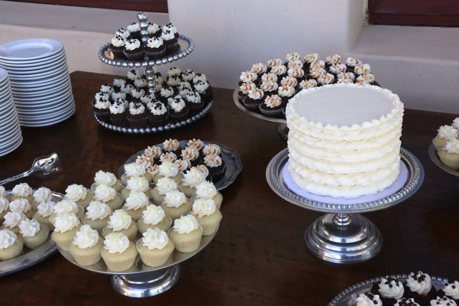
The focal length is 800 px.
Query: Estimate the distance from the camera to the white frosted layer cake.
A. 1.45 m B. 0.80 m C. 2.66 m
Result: A
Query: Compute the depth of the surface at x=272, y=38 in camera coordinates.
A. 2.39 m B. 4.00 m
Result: A
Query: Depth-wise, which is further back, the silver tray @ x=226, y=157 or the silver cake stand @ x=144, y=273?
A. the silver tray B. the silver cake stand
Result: A
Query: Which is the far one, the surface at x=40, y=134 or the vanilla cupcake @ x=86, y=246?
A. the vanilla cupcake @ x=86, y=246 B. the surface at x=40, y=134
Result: B
